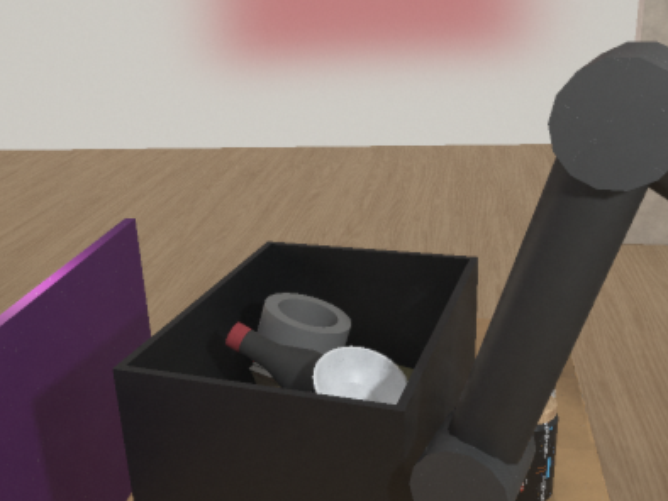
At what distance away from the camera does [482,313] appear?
9.356 feet

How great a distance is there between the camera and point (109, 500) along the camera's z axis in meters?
1.337

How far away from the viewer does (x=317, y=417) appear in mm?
727

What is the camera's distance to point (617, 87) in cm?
51.4

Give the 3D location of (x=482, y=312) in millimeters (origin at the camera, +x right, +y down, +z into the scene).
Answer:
(528, 223, 2865)

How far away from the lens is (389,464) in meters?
0.719

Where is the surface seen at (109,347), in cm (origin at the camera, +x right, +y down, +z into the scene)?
(-38.2, 16.6, 133.3)

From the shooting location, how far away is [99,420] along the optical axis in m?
1.296

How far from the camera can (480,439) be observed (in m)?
0.658

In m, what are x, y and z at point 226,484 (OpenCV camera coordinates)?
(-0.109, 0.237, 0.792)

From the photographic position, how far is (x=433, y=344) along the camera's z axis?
2.678 feet

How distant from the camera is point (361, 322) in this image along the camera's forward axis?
1.128 meters
